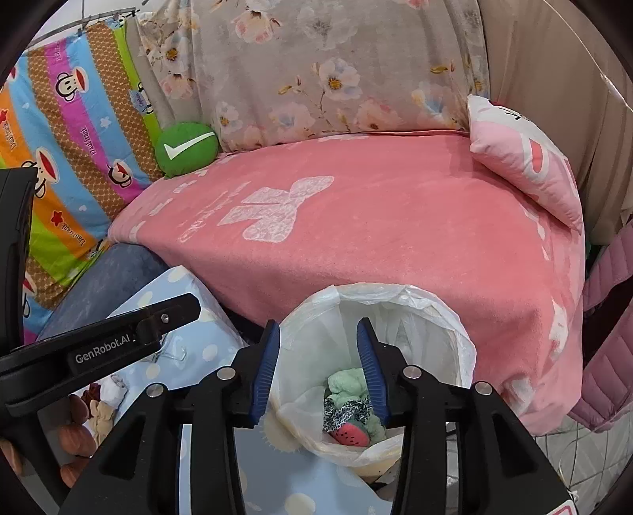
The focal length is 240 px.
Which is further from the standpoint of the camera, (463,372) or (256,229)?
(256,229)

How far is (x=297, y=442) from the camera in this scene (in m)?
0.229

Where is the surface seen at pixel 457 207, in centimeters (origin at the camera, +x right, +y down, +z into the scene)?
(26.8, -11.3, 40.8)

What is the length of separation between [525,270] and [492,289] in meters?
0.080

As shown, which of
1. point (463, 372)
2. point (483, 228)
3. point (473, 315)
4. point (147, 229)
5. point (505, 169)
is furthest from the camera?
point (147, 229)

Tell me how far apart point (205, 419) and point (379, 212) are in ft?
1.471

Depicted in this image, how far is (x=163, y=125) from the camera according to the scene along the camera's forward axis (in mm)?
989

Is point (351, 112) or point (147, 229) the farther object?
point (351, 112)

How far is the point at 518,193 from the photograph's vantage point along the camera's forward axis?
44.4 centimetres

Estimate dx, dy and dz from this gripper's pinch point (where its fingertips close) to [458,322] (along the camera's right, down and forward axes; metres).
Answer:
(0.179, 0.035, 0.143)

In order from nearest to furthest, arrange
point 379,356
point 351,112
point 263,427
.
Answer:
point 379,356
point 263,427
point 351,112

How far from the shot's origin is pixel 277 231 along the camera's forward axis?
0.473 meters

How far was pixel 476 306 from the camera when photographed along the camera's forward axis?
0.287 meters

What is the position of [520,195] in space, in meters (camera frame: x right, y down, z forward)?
(0.513, -0.179, 0.443)

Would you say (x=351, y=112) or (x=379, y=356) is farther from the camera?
(x=351, y=112)

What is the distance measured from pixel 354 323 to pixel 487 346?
228 mm

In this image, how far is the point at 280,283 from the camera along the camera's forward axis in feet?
1.465

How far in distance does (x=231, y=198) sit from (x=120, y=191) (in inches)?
29.44

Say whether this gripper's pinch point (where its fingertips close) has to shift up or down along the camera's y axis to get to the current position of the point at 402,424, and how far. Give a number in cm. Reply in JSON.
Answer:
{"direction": "down", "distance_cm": 1.8}

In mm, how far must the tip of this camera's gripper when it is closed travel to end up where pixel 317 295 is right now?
235

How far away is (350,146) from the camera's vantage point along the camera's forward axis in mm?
759

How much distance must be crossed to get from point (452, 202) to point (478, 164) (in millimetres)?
235

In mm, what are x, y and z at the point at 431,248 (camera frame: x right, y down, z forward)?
(176, -27, 353)

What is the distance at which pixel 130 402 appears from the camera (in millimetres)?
282

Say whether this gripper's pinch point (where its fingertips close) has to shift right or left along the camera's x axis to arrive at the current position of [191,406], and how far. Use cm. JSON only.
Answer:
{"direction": "left", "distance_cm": 4.4}

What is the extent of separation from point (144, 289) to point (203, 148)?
876 millimetres

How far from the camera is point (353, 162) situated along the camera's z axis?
651 millimetres
